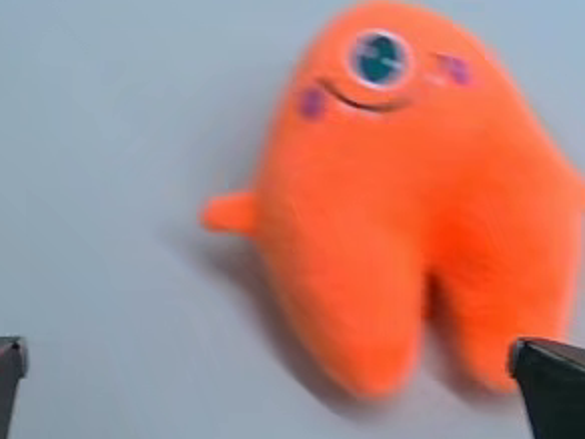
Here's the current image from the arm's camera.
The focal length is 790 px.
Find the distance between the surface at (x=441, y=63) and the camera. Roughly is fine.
0.21 metres.
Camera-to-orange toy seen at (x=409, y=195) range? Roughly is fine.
0.20 metres.
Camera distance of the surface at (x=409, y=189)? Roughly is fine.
0.20 metres.
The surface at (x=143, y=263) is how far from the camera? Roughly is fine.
0.24 metres.
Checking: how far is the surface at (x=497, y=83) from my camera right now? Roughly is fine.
0.21 metres.
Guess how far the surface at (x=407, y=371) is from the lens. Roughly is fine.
0.21 metres.
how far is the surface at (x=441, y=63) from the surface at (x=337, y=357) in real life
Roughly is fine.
0.08 metres.
